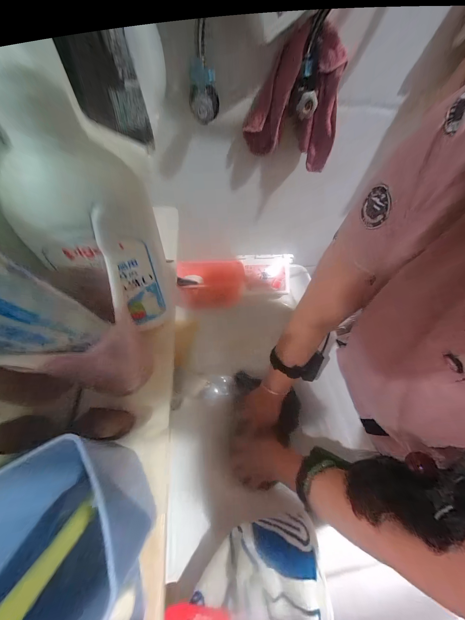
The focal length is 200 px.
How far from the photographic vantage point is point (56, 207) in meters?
0.119

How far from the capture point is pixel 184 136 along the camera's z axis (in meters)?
0.377

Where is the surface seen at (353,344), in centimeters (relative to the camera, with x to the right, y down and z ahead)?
(18.8, 5.4, 31.2)

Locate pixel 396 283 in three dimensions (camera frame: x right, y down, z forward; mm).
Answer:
(174, -28, 212)

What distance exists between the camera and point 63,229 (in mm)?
128

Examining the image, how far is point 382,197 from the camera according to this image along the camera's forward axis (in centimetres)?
20.1

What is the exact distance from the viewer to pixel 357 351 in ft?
0.983

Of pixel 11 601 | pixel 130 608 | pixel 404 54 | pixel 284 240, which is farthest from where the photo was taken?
pixel 284 240

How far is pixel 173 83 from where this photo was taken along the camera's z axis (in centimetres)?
28.0

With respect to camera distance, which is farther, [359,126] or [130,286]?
[359,126]

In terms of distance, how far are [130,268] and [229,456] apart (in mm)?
493

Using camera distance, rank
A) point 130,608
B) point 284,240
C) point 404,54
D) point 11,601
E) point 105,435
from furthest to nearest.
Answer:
1. point 284,240
2. point 404,54
3. point 105,435
4. point 130,608
5. point 11,601

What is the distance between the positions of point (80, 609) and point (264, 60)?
56.2 cm

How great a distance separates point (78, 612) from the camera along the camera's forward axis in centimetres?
9.8

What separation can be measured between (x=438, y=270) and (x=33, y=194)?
0.989 ft

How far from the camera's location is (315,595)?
267 mm

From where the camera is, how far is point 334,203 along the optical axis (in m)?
0.542

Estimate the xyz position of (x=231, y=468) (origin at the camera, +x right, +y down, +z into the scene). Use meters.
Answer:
(-0.003, 0.368, 0.464)

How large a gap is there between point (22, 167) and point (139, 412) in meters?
0.205

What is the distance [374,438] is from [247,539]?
0.267m

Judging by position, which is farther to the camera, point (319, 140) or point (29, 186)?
point (319, 140)

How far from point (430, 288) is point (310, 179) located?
0.408 meters

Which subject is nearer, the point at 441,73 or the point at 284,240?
the point at 441,73
